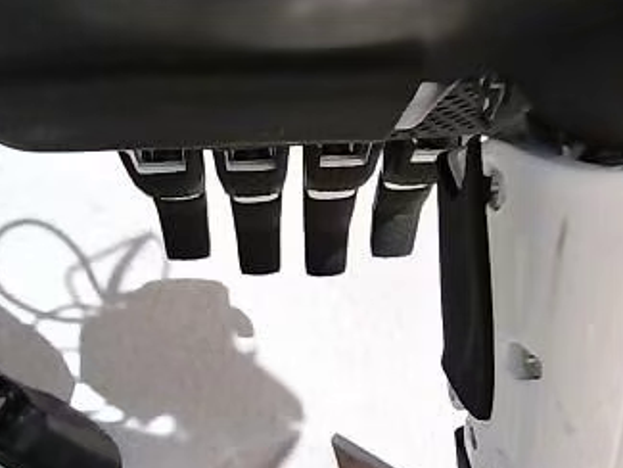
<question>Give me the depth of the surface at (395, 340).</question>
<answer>The z-distance from the camera to the surface at (395, 340) is 580 mm.</answer>
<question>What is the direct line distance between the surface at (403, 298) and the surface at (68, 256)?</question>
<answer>The estimated distance from the surface at (68, 256) to the surface at (403, 298) is 306 mm.</answer>
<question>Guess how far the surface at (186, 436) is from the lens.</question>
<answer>The camera is separated from the surface at (186, 436) by 493 mm.</answer>
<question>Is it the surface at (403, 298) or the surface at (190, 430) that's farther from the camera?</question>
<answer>Comparing the surface at (190, 430) and the surface at (403, 298), the more distant object is the surface at (403, 298).</answer>
